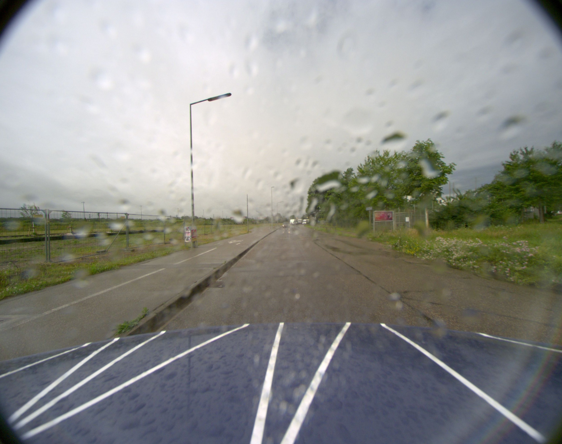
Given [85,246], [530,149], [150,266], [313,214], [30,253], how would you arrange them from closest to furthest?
[150,266]
[30,253]
[85,246]
[530,149]
[313,214]

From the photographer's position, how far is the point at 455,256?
630 centimetres

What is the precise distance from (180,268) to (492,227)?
59.2ft

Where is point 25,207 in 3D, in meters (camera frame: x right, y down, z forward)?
(-37.77, -2.39, 29.03)

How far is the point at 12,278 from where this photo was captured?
502 cm

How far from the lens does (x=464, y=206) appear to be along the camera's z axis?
46.9 ft

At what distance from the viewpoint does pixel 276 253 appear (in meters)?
9.69

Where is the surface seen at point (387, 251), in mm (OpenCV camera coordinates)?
(5272, 1374, 9904)

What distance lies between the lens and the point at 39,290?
14.8ft

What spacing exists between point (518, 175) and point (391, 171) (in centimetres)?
1427

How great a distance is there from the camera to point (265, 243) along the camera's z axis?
15.0 m

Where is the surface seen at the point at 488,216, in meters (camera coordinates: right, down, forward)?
(14.43, -0.55, 13.77)

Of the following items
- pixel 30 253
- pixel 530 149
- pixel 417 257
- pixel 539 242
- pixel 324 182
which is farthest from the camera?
pixel 324 182

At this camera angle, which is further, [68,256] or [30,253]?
[30,253]

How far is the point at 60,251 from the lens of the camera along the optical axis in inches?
532

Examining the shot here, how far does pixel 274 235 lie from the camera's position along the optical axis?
22.5 metres

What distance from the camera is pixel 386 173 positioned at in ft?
67.9

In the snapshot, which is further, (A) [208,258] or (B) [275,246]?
(B) [275,246]

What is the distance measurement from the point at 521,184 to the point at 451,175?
1787 cm

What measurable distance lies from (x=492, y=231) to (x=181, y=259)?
17.4 metres

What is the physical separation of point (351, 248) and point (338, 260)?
344 centimetres

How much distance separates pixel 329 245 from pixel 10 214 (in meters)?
12.9

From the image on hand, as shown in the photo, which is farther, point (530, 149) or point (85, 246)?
point (530, 149)
